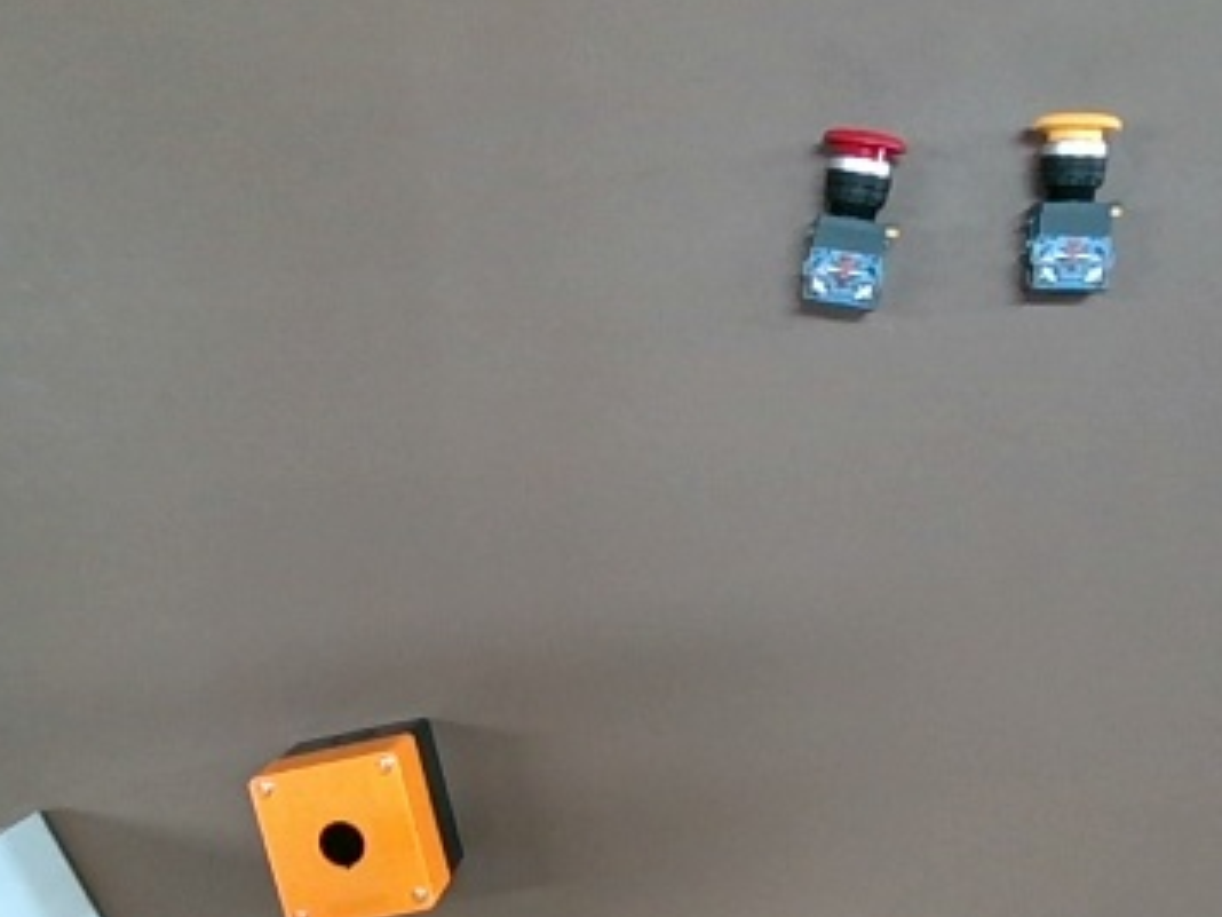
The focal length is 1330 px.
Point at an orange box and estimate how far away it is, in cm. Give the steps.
Position in the image: (355, 808)
Edges: (268, 851), (448, 806)
Size in pixels = sqrt((448 - 268)^2 + (851 - 806)^2) = 186 px
True size: about 8.4 cm
Depth = focal length * true size / size in pixels = 1330 * 8.4 / 186 = 60.1 cm
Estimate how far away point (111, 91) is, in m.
0.622
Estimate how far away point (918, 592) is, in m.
0.643
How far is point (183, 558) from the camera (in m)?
0.657
